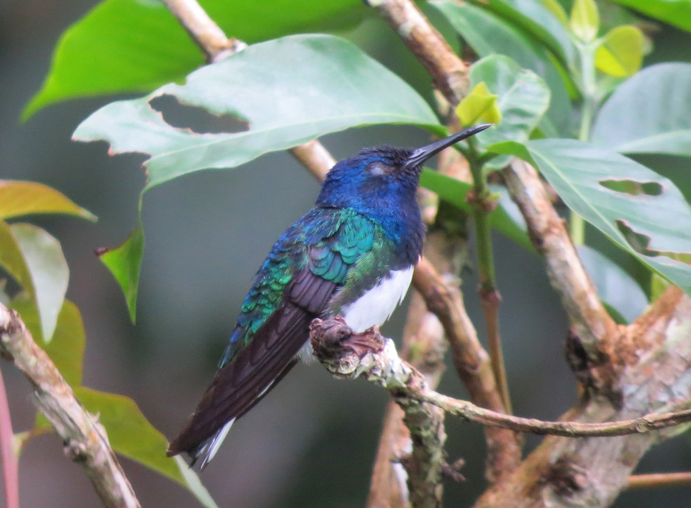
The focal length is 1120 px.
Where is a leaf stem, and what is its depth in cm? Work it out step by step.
Location: (486, 269)
Edges: (472, 141), (507, 412)
Apparent span = √((507 - 472)² + (412 - 141)²) = 273 px
Real span ≈ 6.3 cm
Distance from the camera = focal length × real span / apparent span = 1120 × 6.3 / 273 = 25.8 cm
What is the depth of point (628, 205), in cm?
22.9
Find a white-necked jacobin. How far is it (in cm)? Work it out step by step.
Location: (320, 282)
Edges: (176, 453), (486, 124)
Apparent span = √((486 - 176)² + (453 - 124)²) = 452 px
Real span ≈ 11.0 cm
Distance from the camera = focal length × real span / apparent span = 1120 × 11.0 / 452 = 27.3 cm
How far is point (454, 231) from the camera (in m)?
0.325
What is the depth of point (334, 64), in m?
0.252
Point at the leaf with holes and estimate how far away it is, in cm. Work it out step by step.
Location: (259, 112)
Edges: (82, 139), (383, 68)
Apparent span = √((383 - 82)² + (139 - 68)²) = 309 px
Real span ≈ 6.6 cm
Distance from the camera = focal length × real span / apparent span = 1120 × 6.6 / 309 = 23.9 cm
